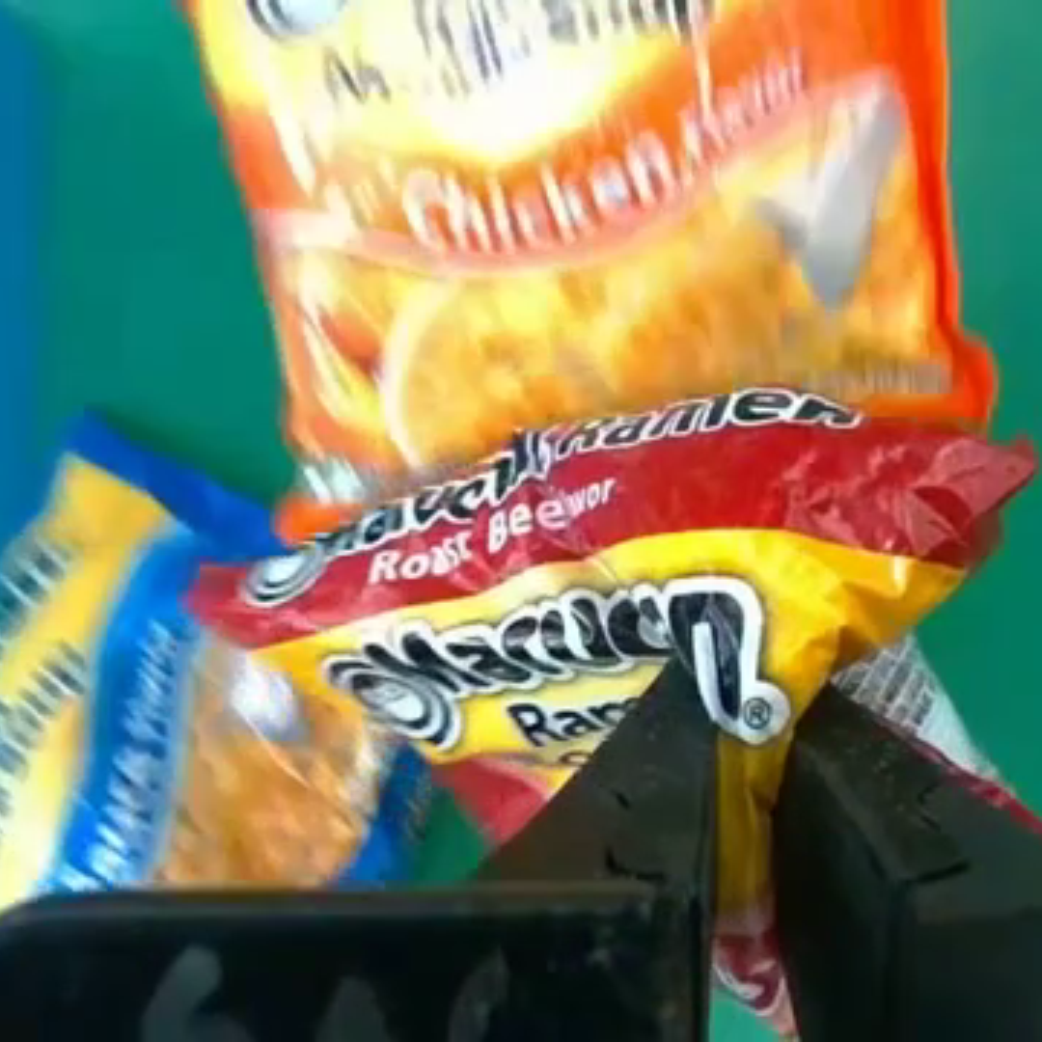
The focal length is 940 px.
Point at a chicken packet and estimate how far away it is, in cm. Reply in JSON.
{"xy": [597, 198], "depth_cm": 15.4}
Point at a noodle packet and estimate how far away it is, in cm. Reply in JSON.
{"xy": [733, 534], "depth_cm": 8.9}
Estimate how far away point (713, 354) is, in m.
0.167
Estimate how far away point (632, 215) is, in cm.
15.5
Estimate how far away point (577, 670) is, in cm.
10.7
